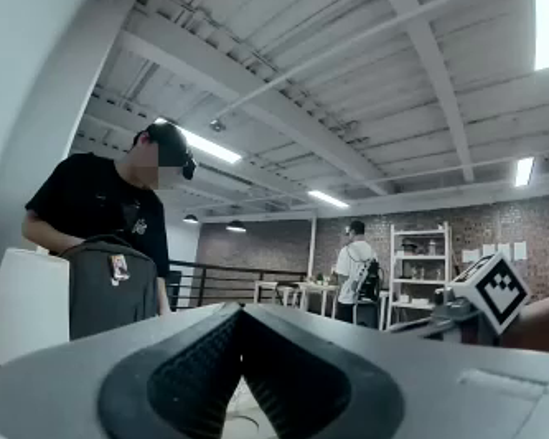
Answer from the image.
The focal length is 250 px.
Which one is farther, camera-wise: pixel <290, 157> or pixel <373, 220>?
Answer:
pixel <373, 220>
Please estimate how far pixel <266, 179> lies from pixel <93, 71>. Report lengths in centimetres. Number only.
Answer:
406
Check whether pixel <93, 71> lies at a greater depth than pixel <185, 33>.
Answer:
No.
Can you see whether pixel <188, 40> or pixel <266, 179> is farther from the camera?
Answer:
pixel <266, 179>
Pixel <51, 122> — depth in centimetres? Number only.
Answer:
87
